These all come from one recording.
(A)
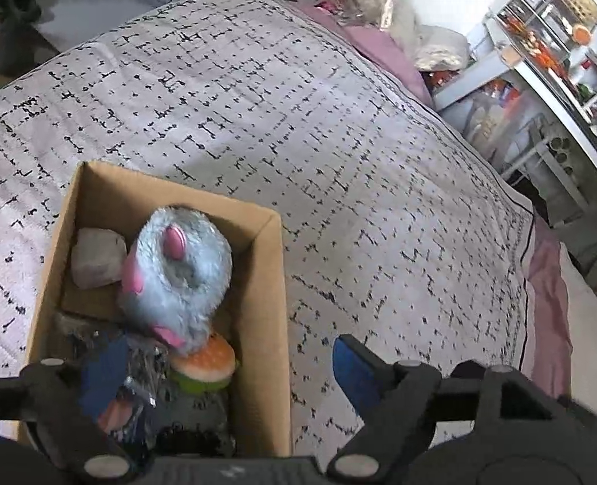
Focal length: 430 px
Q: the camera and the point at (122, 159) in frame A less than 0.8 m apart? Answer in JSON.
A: {"answer": true}
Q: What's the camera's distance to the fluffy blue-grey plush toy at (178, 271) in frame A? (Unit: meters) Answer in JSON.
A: {"answer_m": 0.278}
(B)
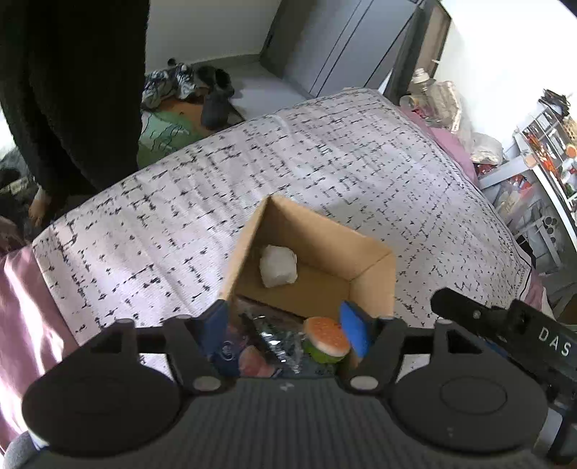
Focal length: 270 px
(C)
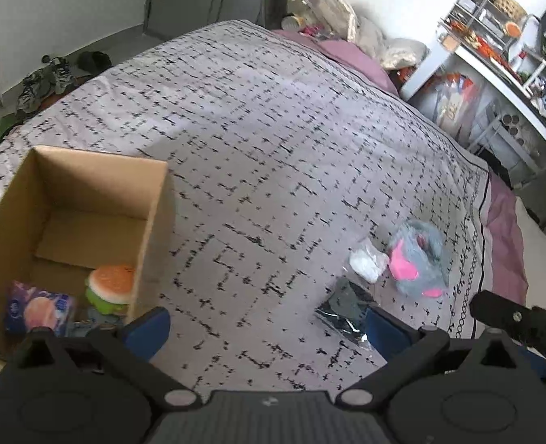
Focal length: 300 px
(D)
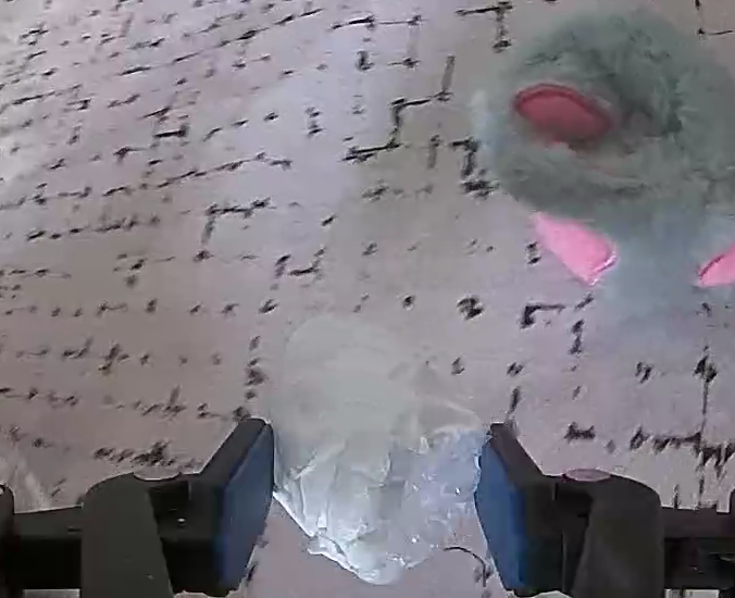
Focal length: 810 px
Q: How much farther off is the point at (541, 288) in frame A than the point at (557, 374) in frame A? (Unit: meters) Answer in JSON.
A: {"answer_m": 0.132}
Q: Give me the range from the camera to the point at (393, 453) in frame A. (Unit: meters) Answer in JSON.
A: {"answer_m": 0.066}
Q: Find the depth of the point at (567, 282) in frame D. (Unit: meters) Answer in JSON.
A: {"answer_m": 0.253}
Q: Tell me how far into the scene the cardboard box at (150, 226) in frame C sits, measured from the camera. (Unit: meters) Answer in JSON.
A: {"answer_m": 0.210}
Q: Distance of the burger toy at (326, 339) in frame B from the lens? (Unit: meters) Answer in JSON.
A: {"answer_m": 0.264}
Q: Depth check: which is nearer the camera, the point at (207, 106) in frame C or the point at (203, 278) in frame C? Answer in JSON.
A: {"answer": "point at (203, 278) in frame C"}
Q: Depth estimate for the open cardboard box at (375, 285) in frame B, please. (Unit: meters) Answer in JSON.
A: {"answer_m": 0.284}
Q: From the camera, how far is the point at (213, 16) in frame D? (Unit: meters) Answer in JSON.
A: {"answer_m": 0.415}
